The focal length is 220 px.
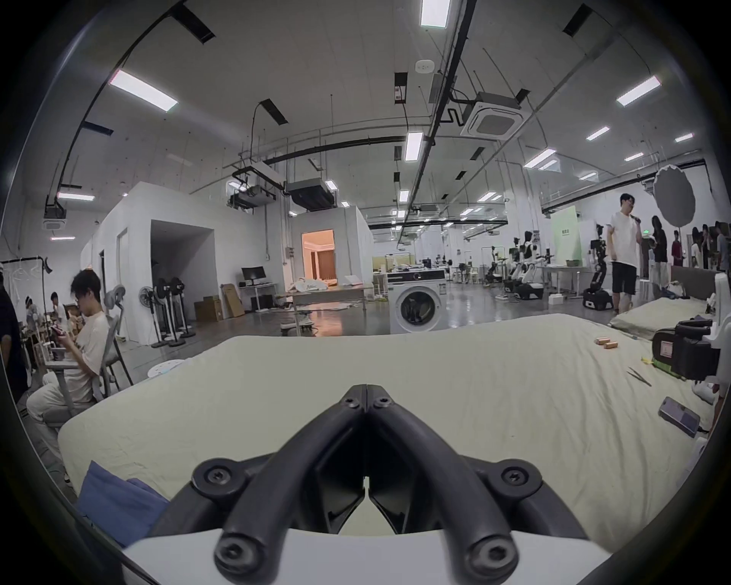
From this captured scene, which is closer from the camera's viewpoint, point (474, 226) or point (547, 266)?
point (547, 266)

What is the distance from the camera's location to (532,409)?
1.116ft

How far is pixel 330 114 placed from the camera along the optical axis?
4569 millimetres

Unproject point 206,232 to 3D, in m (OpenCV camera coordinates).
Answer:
(-4.127, -1.571, 4.456)

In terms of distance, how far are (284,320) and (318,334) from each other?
1.619 m

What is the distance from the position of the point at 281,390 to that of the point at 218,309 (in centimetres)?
525.3

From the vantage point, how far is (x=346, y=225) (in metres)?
6.927

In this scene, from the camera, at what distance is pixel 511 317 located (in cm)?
302.6

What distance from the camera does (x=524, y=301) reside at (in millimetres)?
3968

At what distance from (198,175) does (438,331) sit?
939.0cm

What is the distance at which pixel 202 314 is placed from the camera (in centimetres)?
450.0

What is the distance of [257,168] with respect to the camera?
3.899 meters

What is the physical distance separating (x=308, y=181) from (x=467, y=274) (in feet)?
20.832

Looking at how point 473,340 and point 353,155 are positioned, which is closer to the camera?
point 473,340

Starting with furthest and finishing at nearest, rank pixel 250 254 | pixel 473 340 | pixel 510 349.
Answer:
pixel 250 254 → pixel 473 340 → pixel 510 349

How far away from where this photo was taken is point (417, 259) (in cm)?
802.0

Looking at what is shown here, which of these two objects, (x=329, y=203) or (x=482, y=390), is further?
(x=329, y=203)

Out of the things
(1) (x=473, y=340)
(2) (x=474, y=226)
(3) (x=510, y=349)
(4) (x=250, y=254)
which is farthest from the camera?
(2) (x=474, y=226)

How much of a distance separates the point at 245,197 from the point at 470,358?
6.722 m

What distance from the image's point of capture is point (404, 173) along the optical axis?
27.103 feet

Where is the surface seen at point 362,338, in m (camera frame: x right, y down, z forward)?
(-0.017, 0.220, 1.027)

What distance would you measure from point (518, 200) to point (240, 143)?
29.637ft

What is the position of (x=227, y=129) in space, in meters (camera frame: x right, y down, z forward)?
(-3.908, -4.590, 4.063)
